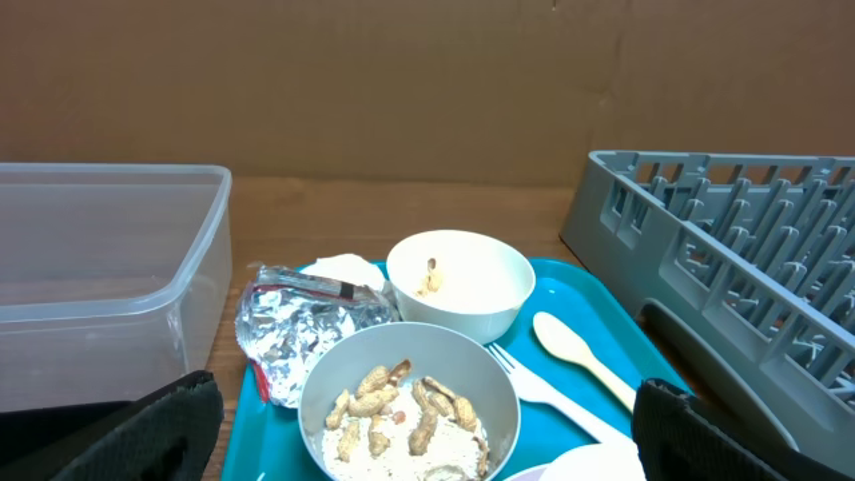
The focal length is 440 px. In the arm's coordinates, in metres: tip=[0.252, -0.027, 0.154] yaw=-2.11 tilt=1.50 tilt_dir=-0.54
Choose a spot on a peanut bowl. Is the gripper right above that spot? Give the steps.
Peanut bowl: at (406, 400)
Spot straight below the gripper: below the picture
Error right in the picture ≈ 0.002 m
Error up in the picture ≈ 0.123 m
Picture right, in the arm's axes = (cos(yaw), sin(yaw)) = (cos(-2.11), sin(-2.11)) = (-0.513, -0.858)
Picture up, in the arm's axes = (-sin(yaw), cos(yaw)) = (0.858, -0.513)
Move = error right · picture right + error up · picture up = 0.002 · (-0.513, -0.858) + 0.123 · (0.858, -0.513) = (0.105, -0.065) m
Goal = tip + move = (0.252, -0.027) + (0.105, -0.065) = (0.357, -0.092) m
Distance to move = √(0.105² + (-0.065)²) = 0.123 m
Lined up (within 0.02 m)? 0.123 ≥ 0.02, so no
